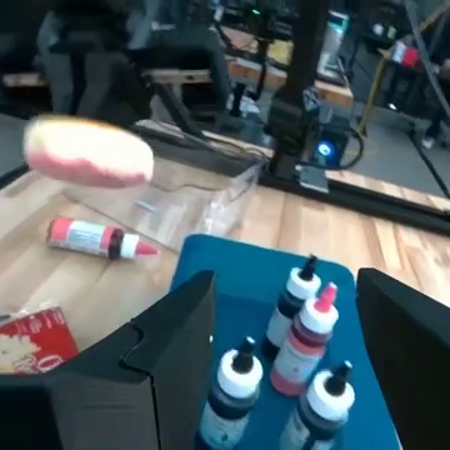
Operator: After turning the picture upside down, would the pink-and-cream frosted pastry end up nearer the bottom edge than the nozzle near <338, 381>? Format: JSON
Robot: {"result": "yes"}
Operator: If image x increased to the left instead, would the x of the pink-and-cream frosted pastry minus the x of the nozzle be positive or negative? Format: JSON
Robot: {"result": "positive"}
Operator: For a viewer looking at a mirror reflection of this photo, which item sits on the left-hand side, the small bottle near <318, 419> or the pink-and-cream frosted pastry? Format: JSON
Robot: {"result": "the small bottle"}
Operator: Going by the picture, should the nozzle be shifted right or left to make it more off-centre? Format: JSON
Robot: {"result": "right"}
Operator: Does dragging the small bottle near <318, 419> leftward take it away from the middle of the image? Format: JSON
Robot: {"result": "no"}
